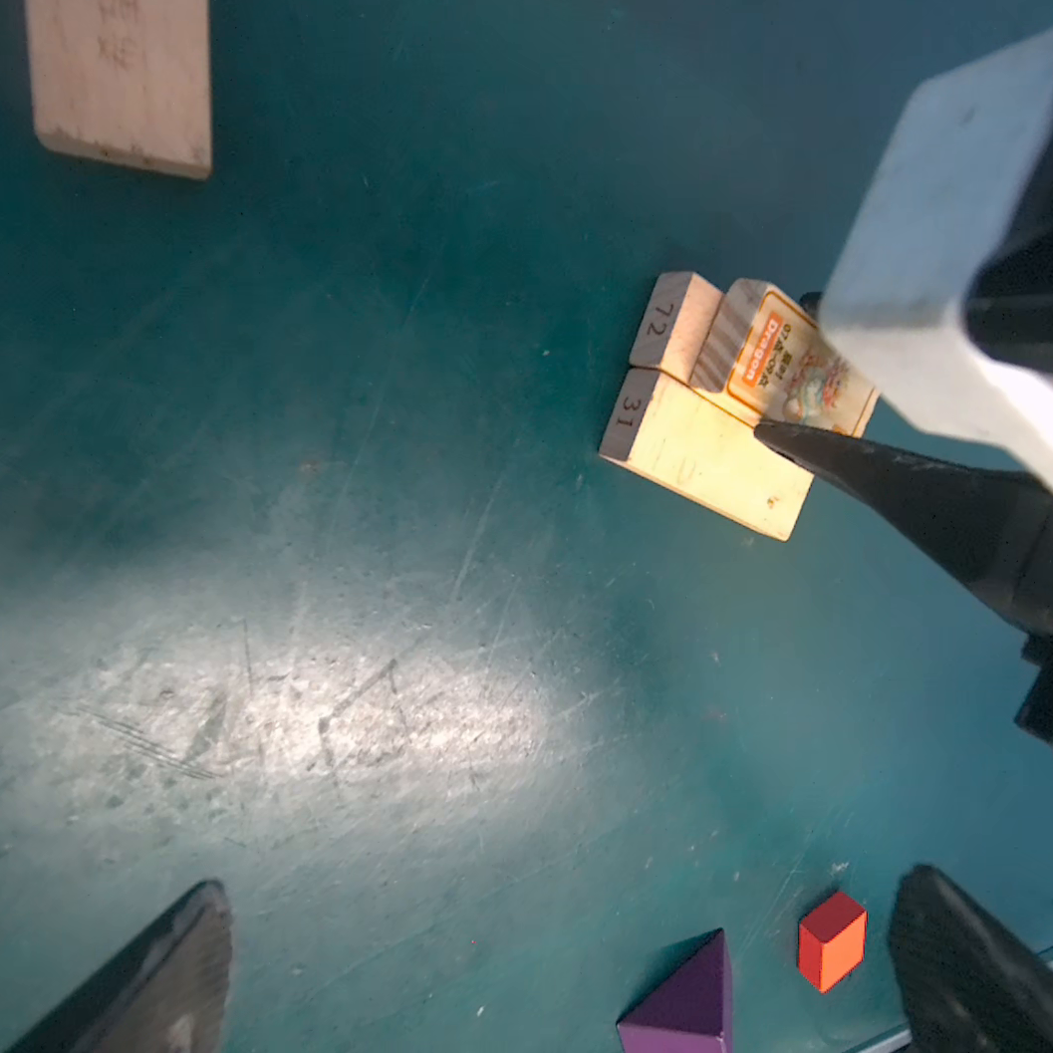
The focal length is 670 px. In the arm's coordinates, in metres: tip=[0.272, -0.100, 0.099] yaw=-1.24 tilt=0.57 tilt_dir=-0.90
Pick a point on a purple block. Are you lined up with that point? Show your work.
Purple block: at (681, 1021)
Going straight down, the gripper lands at: (364, 643)
Gap right in the picture ≈ 0.106 m
Gap up in the picture ≈ -0.174 m
Picture right, in the arm's axes = (cos(yaw), sin(yaw)) = (cos(-1.24), sin(-1.24)) = (0.325, -0.946)
Picture up, in the arm's axes = (-sin(yaw), cos(yaw)) = (0.946, 0.325)
Move = gap right * picture right + gap up * picture up = 0.106 * (0.325, -0.946) + (-0.174) * (0.946, 0.325) = (-0.130, -0.157) m
Target = tip + move = (0.272, -0.100) + (-0.130, -0.157) = (0.142, -0.257) m
Length of the move = sqrt((-0.130)^2 + (-0.157)^2) = 0.204 m
Lined up (within 0.02 m)? 0.204 >= 0.02, so no
